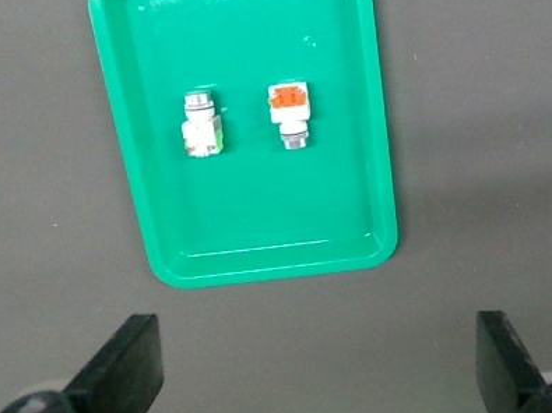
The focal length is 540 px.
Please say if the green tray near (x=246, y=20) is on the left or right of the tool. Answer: Left, no doubt.
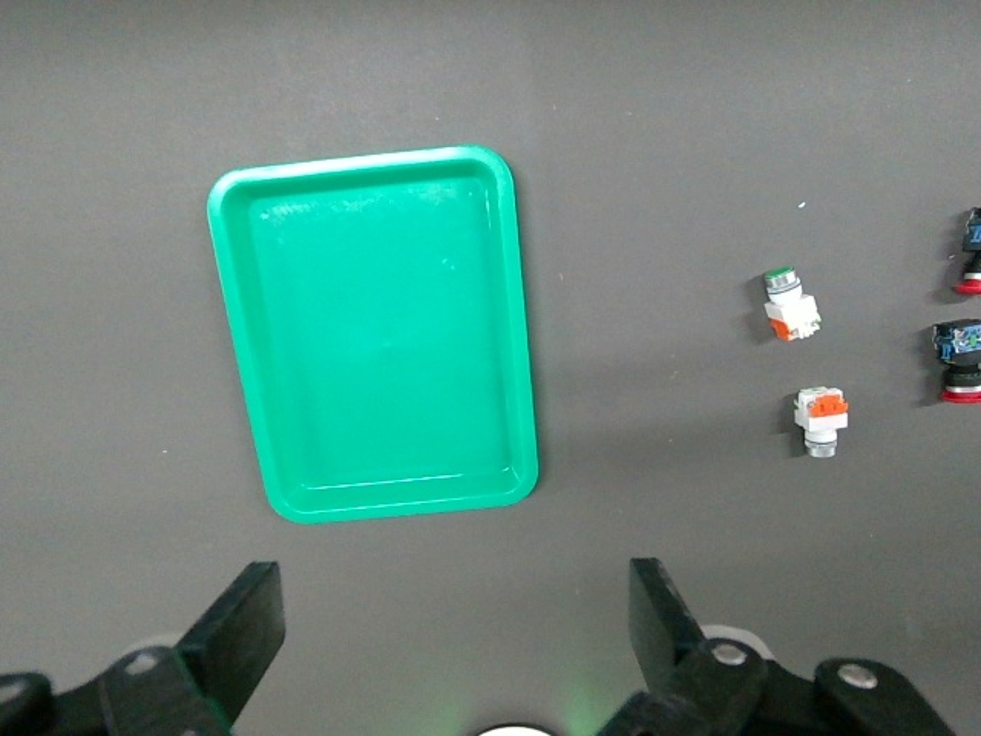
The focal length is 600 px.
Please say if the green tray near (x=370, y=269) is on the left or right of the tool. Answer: Left, no doubt.
